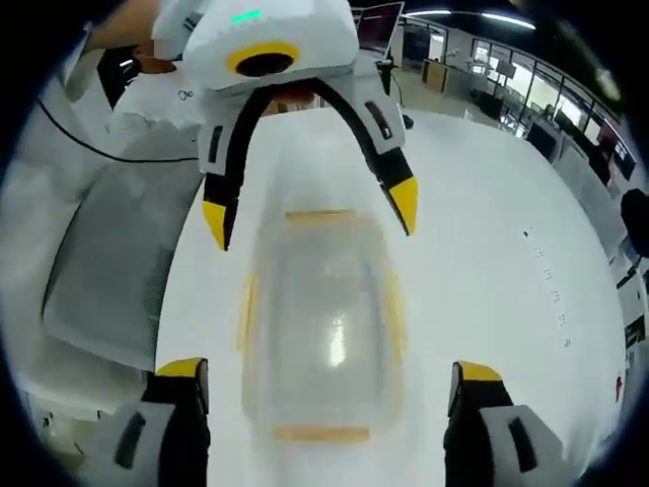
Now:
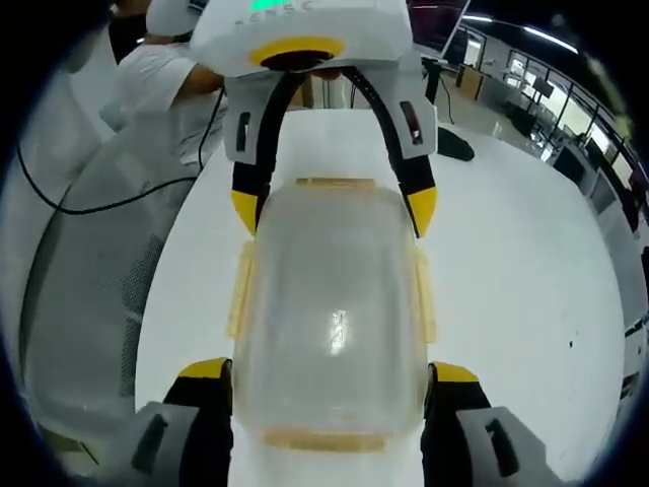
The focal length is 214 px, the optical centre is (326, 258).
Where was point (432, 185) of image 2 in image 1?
moved
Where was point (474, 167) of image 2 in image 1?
[415, 131]
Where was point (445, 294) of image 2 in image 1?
hidden
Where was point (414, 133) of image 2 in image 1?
moved
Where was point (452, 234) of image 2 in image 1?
hidden
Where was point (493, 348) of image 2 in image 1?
[442, 222]
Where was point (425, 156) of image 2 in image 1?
moved
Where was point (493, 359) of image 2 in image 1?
[444, 229]
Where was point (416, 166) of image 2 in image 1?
moved
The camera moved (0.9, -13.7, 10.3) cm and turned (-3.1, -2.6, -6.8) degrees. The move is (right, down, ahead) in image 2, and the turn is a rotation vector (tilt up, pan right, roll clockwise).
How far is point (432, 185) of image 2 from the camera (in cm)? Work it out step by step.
In image 1: it moved, so can't triangulate
Depth ≈ 11.6 cm
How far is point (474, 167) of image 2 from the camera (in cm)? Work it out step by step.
In image 1: (415, 131)
Lens distortion: too large to triangulate
Depth ≈ 28.5 cm
